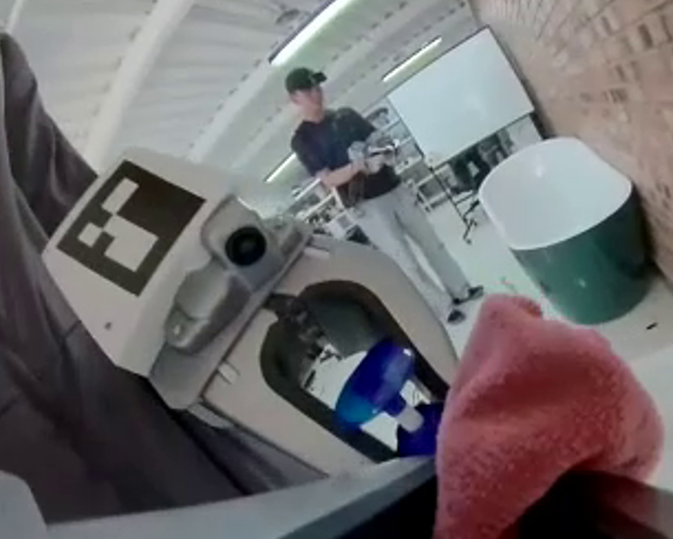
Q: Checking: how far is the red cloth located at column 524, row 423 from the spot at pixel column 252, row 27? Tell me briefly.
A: Approximately 3958 mm.
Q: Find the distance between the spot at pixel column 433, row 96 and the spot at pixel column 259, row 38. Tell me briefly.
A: roughly 1900 mm
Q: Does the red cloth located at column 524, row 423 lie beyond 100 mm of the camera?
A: No.
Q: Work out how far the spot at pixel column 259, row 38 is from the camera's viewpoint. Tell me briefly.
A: Looks like 3314 mm.
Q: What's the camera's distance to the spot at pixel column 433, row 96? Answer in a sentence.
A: I'd say 2977 mm.
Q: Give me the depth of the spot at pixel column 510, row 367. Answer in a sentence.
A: It's roughly 74 mm from the lens.
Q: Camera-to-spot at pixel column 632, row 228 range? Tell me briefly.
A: Maybe 887 mm.
